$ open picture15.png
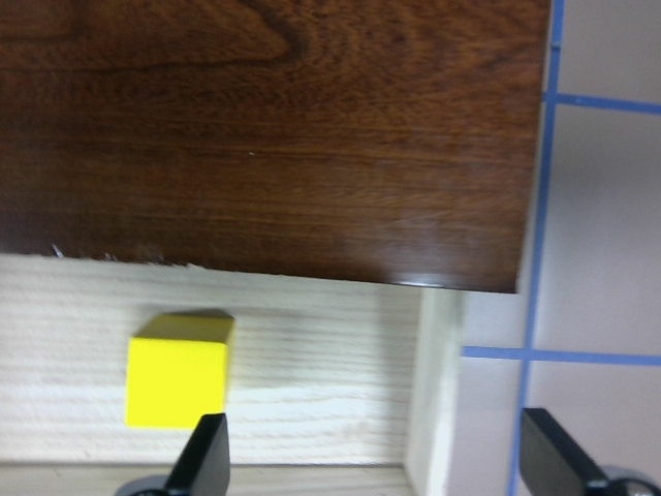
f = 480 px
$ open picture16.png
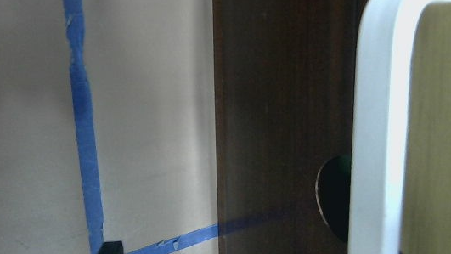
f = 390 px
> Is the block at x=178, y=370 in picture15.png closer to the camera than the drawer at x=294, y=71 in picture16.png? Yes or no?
no
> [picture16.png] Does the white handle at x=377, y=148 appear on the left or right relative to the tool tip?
right
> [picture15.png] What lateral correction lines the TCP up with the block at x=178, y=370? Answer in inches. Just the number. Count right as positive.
-3.8
